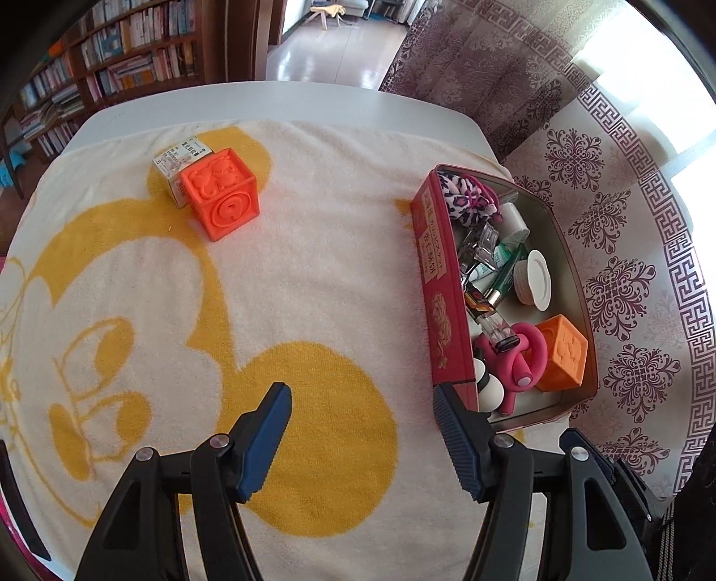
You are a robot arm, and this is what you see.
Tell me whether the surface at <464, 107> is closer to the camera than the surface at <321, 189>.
no
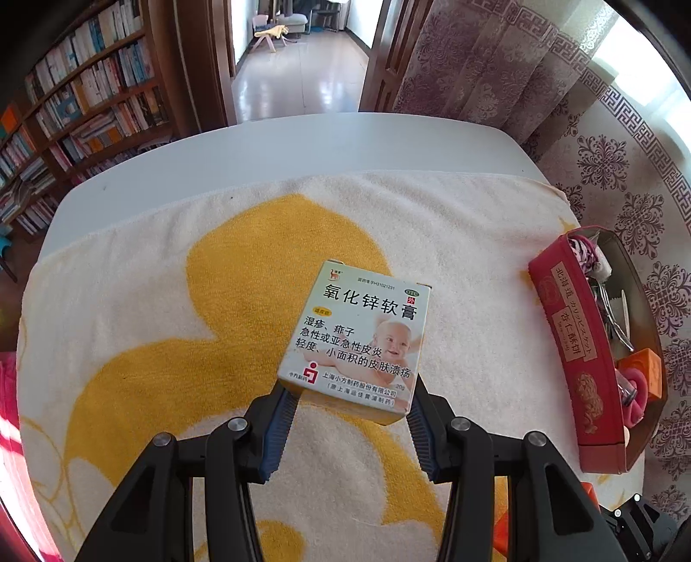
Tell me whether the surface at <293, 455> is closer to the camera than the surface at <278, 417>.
no
